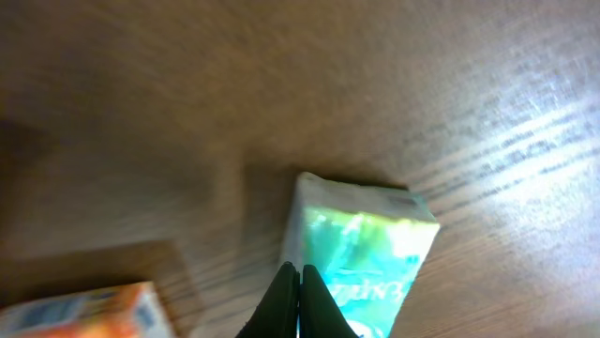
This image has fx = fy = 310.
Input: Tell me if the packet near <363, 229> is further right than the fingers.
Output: Yep
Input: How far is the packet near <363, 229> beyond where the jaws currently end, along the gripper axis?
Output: 14 mm more.
